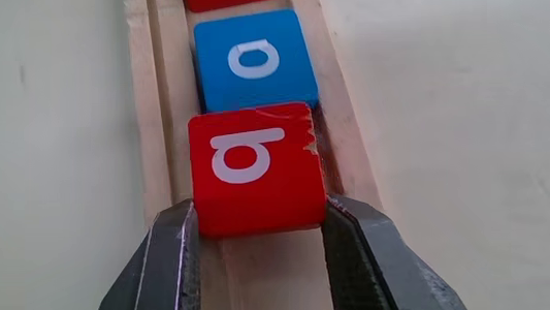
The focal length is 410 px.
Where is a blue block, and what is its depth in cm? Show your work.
Location: (254, 58)
Edges: (200, 72), (309, 56)
Span in the image = √((309 - 200)² + (72 - 56)²) = 110 px
Physical span ≈ 3.0 cm
Distance = focal length · physical span / span in the image = 410 · 3.0 / 110 = 11.2 cm
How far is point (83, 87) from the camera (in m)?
0.120
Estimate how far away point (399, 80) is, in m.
0.117
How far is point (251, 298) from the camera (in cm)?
9.8
